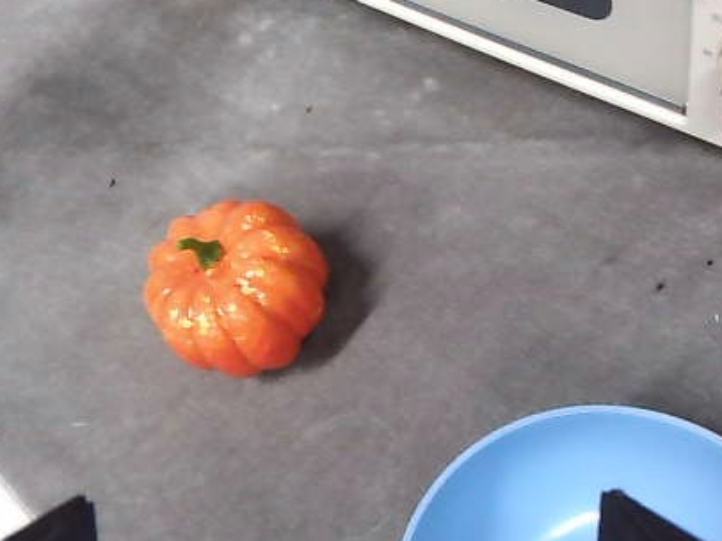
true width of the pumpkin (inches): 3.2
